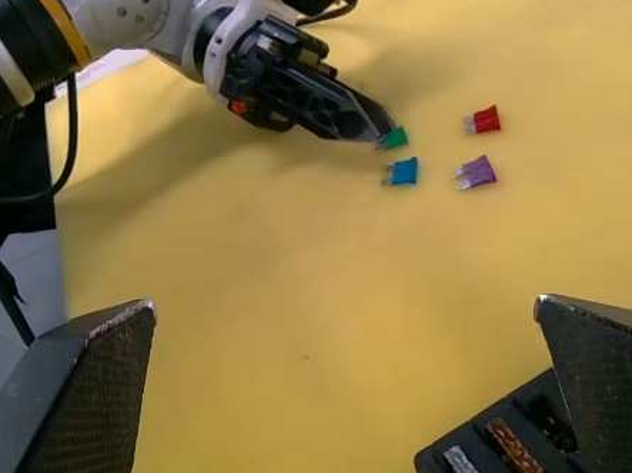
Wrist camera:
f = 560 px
Operator: Please report the distance between the lens and point column 120, row 378.
1. 144 mm
2. 84 mm
Robot: 2
Operator: What's the distance from my viewpoint to point column 424, row 361?
1. 218 mm
2. 102 mm
3. 465 mm
Robot: 1
Operator: For this image, determine the depth of point column 42, row 79.
1. 624 mm
2. 316 mm
Robot: 2
Operator: between point column 62, row 277 and point column 572, row 319 which is further from camera
1. point column 62, row 277
2. point column 572, row 319
Robot: 1
